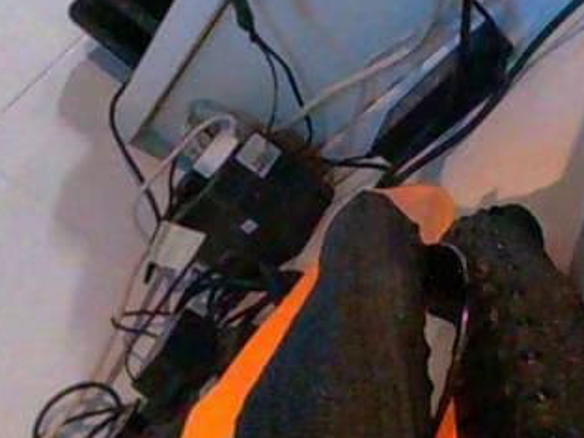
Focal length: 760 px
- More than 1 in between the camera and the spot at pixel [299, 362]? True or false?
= True.
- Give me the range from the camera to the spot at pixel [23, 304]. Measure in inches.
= 32.1
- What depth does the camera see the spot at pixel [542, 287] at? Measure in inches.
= 2.9
